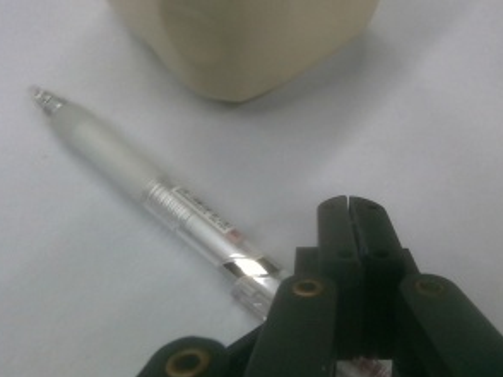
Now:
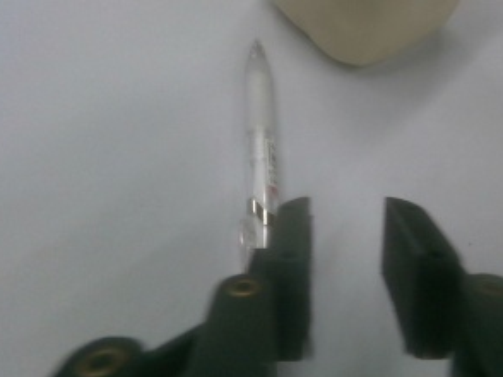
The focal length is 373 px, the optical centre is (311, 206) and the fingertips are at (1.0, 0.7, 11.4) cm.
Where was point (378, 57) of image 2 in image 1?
[266, 88]
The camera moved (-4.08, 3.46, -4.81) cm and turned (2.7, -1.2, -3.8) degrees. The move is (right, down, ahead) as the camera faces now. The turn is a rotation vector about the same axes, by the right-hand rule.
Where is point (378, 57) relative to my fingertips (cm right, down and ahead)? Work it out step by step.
Same point in image 1: (266, 88)
Lens distortion: small
Without the rotation = (266, 88) rotated by (-2.7, 1.2, 3.8) degrees = (282, 105)
Parallax in x = 282 - 378 = -96 px
Pixels from centre = 282 - 311 = -29 px
Depth = (focal length · move right - pixels from centre · move ahead) / parallax = (373 · (-4.08) - (-29) · (-4.81)) / (-96) = (-1521.84 - 139.49) / (-96) = -1661.33 / (-96) = 17.3 cm
Right of the camera = (x - centre x) · depth / focal length = (378 - 311) · 17.3 / 373 = 3.1 cm
Down from the camera = (y - centre y) · depth / focal length = (57 - 206) · 17.3 / 373 = -6.9 cm
From the fingertips = (right, down, depth) - fingertips = (3.1, -6.9, 17.3) - (1.0, 0.7, 11.4) = (2.1, -7.6, 5.9) cm
Between the fingers? no
